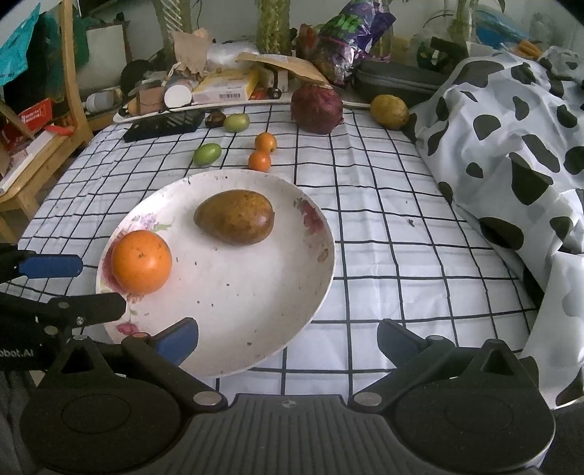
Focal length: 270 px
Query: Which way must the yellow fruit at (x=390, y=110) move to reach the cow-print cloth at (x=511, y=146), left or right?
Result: Right
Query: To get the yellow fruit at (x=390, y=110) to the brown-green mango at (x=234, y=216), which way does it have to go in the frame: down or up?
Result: Down
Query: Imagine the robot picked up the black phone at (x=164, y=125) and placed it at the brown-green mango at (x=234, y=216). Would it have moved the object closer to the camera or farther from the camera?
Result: Closer
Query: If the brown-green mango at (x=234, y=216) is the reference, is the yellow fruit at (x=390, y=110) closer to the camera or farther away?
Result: Farther
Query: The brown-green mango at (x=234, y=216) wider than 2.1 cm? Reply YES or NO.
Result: YES
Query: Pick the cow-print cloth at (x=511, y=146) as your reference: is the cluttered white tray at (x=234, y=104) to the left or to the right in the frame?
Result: Left
